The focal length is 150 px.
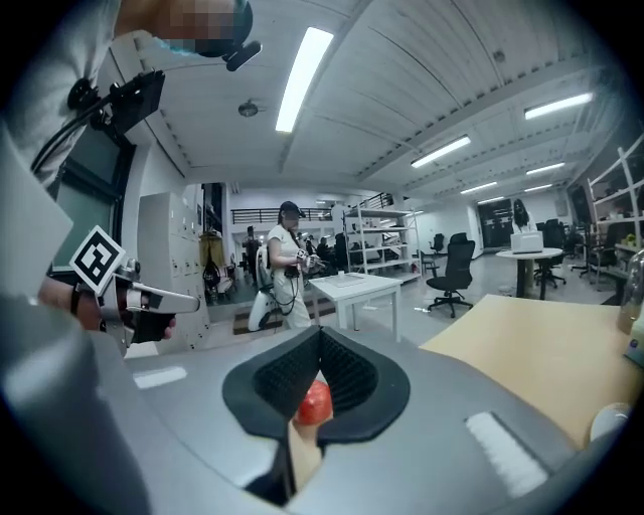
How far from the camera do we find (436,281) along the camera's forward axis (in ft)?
6.21

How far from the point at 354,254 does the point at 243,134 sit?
3.25 meters

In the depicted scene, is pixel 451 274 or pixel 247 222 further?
pixel 247 222

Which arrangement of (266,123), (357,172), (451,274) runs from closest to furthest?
1. (266,123)
2. (451,274)
3. (357,172)

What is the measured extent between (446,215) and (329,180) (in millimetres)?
4326

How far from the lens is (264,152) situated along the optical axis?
7.393 ft

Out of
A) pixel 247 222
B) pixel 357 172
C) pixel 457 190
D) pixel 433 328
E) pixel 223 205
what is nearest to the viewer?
pixel 433 328

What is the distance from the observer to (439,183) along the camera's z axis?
3742mm

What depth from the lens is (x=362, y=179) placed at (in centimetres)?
336.6

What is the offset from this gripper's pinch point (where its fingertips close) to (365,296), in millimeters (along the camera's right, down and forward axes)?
(298, 251, 877)

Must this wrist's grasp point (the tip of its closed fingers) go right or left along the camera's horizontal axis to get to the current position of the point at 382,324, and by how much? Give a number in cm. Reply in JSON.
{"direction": "right", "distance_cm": 80.5}

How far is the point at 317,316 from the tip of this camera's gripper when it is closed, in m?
1.66

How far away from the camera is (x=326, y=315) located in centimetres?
235.5

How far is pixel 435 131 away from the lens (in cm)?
165.7

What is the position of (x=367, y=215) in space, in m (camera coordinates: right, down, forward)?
(1.062, -0.837, 3.450)

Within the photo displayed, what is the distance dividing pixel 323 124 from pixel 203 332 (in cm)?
329.2

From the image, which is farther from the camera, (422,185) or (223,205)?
(223,205)

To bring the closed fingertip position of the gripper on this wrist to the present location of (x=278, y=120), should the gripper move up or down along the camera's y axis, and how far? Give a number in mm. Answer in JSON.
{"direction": "up", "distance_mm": 1441}

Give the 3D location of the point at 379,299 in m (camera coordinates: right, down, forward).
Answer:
(1.111, 0.932, 2.779)

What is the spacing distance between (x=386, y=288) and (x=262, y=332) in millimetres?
1786

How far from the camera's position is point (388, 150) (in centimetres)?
245.8

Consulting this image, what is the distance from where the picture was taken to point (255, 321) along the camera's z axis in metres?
1.88

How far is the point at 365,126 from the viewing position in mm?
1854

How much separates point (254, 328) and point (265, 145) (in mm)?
2791

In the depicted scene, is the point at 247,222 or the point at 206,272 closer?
the point at 206,272

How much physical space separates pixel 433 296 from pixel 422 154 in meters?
2.80

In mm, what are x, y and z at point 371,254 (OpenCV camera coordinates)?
(1276, 96, 3837)
